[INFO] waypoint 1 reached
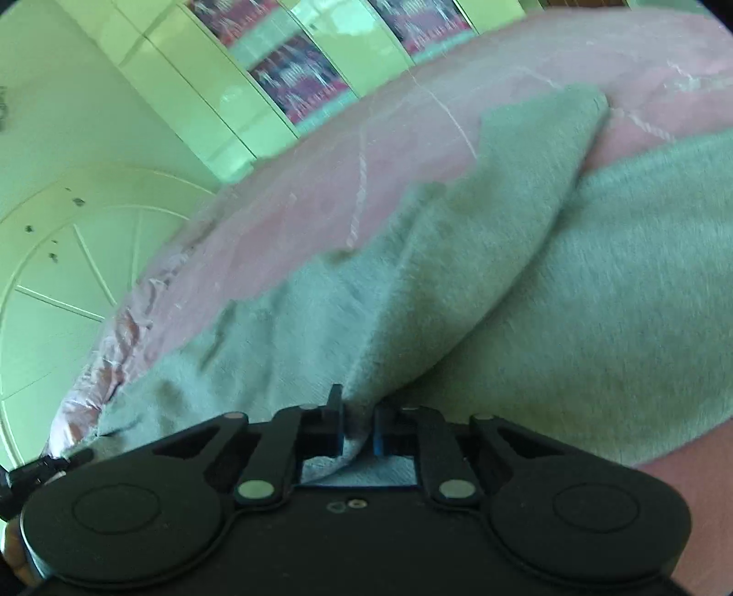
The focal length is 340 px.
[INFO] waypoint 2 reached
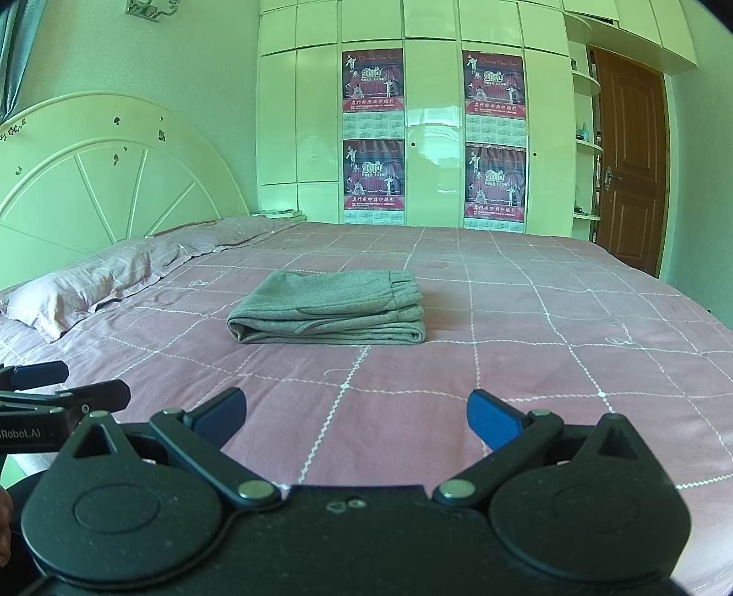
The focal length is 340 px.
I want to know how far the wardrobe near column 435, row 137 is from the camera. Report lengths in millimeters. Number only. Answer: 1863
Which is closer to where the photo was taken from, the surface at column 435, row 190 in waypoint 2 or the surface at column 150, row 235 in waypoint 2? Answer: surface at column 150, row 235 in waypoint 2
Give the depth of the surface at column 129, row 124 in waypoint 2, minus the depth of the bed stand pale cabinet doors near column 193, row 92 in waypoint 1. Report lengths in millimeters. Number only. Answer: -549
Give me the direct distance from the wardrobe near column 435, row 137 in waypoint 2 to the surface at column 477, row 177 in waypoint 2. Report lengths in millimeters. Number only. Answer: 350
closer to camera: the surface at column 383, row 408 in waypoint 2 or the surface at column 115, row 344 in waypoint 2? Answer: surface at column 383, row 408 in waypoint 2
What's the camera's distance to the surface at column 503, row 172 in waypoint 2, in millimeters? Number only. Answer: 1860
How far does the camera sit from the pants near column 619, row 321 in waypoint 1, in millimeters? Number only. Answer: 116
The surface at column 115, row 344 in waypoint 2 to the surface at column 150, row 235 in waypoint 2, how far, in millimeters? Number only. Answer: 1031
